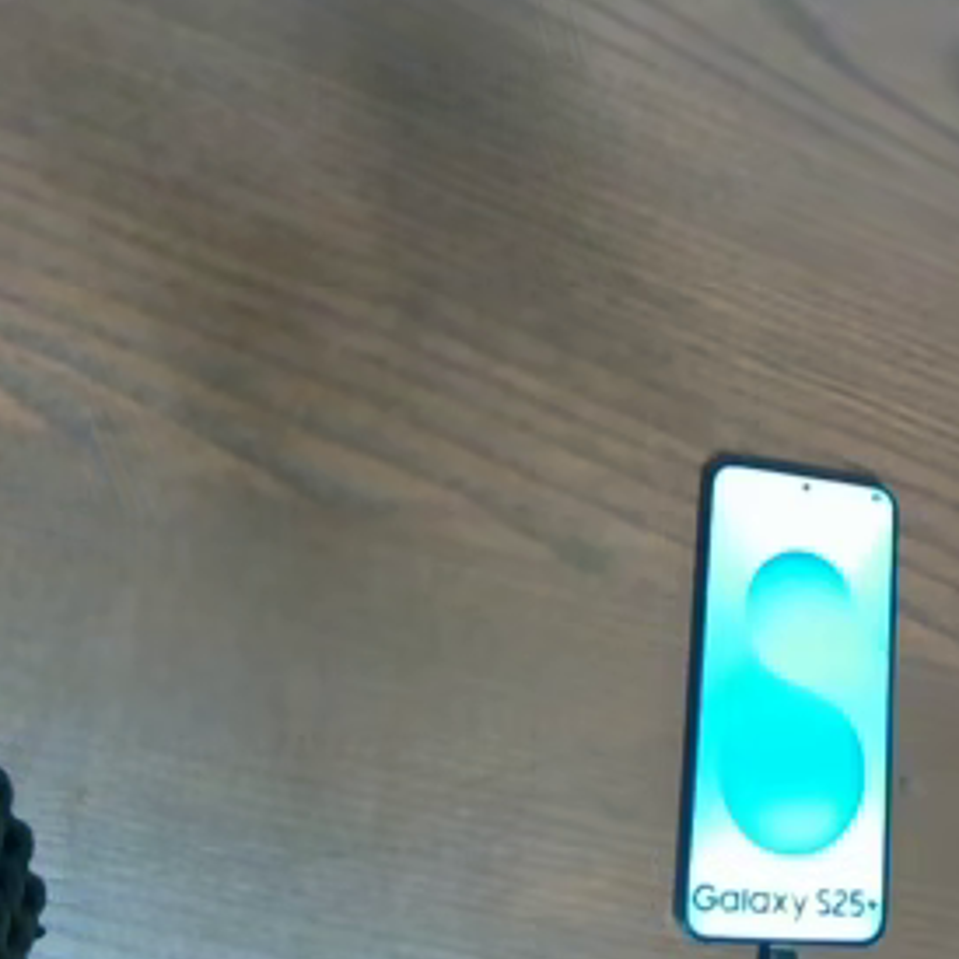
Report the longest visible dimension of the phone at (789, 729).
About 15.8 centimetres.

